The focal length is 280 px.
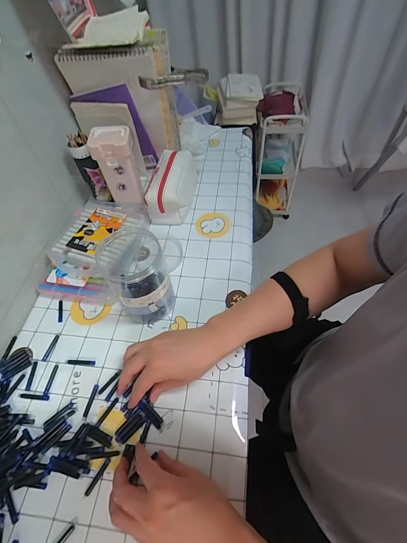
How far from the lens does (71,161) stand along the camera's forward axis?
0.673 m

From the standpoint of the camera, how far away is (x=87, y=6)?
600 millimetres

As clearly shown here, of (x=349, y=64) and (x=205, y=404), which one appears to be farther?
(x=349, y=64)

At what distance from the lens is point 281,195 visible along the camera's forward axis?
5.935 feet

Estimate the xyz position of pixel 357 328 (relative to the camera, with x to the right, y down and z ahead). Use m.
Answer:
(0.199, 0.074, 0.364)

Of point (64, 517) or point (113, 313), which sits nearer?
point (64, 517)

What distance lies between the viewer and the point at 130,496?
321 millimetres

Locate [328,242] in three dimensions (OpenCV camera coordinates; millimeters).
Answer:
(899, -211, 2037)

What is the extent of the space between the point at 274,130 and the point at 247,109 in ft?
0.541

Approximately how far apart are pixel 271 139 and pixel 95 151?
130.7 centimetres

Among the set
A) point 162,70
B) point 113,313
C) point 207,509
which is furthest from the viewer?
point 162,70

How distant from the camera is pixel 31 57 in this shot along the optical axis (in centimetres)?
51.8

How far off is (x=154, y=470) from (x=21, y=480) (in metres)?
0.199

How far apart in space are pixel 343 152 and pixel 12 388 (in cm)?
202.4

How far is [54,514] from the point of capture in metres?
0.365

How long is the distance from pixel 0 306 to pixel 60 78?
0.487m

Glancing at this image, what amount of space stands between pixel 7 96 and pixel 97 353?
462mm

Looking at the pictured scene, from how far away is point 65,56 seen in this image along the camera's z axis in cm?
55.9

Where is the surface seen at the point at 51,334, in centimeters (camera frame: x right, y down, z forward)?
(-27.9, 11.5, 51.7)

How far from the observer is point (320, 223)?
6.539 ft

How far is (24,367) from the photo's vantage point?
48.1 centimetres

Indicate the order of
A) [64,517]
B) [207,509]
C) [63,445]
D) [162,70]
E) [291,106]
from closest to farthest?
1. [207,509]
2. [64,517]
3. [63,445]
4. [162,70]
5. [291,106]
